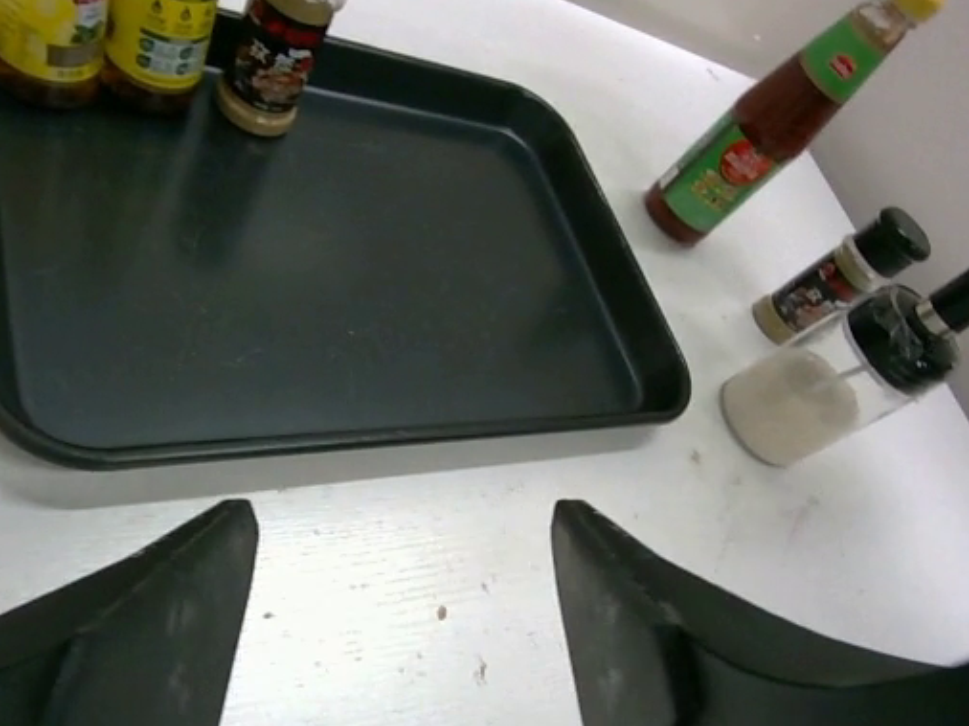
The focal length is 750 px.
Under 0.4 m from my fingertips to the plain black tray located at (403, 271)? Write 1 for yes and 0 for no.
1
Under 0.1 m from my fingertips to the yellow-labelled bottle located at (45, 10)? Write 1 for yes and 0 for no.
0
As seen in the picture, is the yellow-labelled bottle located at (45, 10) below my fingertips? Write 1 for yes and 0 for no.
0
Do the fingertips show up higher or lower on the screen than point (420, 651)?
higher
